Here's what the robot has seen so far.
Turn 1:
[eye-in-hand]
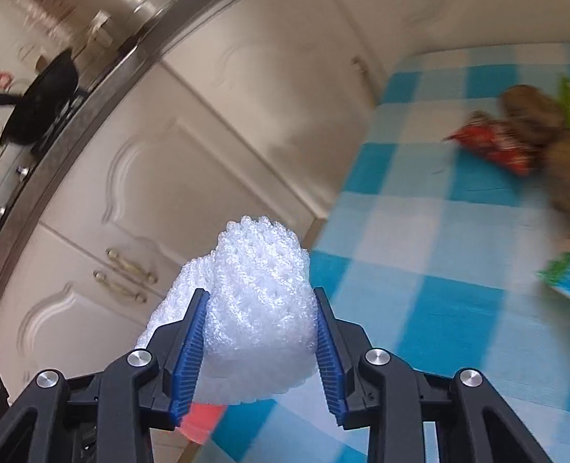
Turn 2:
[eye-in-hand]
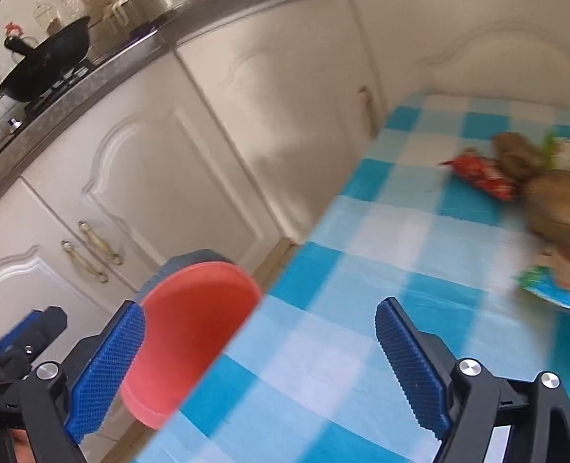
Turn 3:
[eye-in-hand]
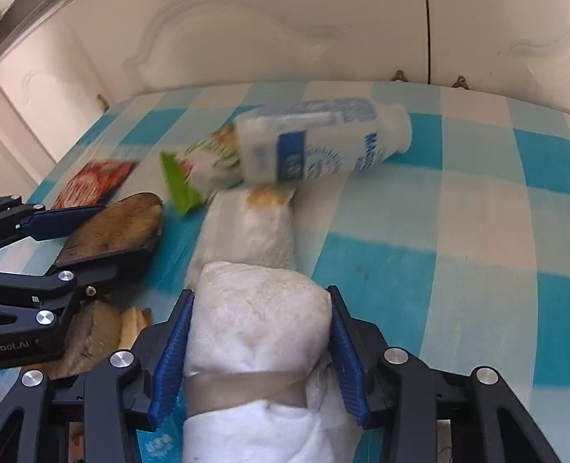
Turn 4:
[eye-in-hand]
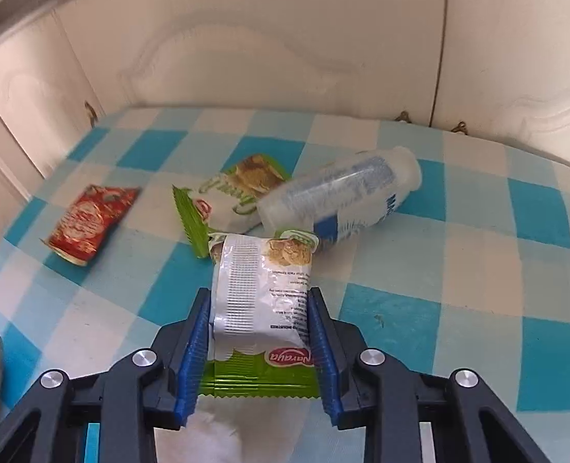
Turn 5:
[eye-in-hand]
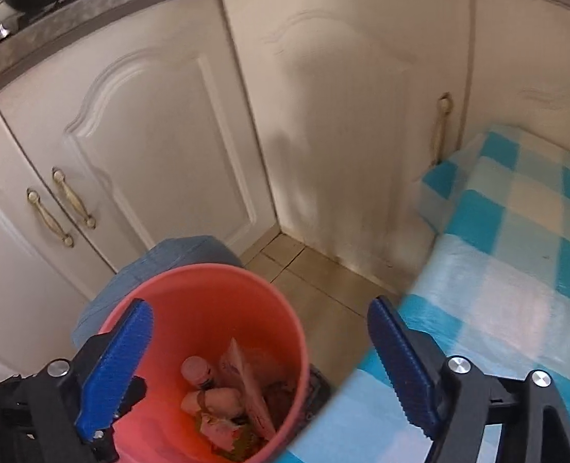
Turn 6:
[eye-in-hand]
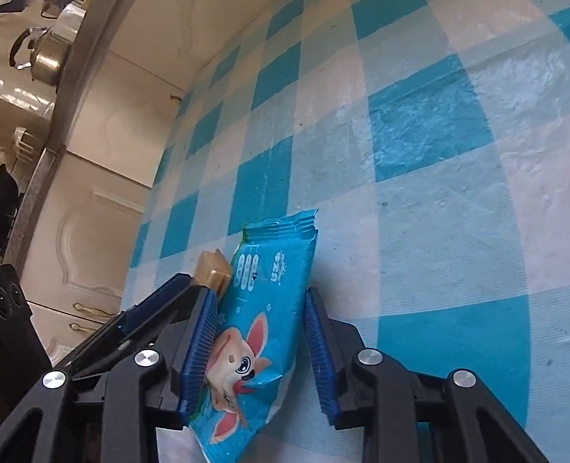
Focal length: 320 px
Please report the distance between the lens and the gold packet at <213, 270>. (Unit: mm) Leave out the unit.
149
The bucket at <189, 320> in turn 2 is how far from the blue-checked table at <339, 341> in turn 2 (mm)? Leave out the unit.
327
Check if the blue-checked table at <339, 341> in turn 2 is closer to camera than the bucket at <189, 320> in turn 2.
Yes
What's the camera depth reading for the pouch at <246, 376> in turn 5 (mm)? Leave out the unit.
356
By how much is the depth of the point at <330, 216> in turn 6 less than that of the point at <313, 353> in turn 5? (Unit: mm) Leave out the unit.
581
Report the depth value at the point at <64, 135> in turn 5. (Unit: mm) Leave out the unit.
372
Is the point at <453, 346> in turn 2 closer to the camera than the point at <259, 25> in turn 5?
Yes
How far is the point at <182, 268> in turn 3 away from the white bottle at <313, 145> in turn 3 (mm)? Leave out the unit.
94
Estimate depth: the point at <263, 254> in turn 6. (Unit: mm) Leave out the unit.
139
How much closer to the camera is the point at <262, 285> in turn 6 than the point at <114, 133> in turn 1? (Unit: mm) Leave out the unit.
404
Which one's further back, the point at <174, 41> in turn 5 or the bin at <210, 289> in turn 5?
point at <174, 41> in turn 5
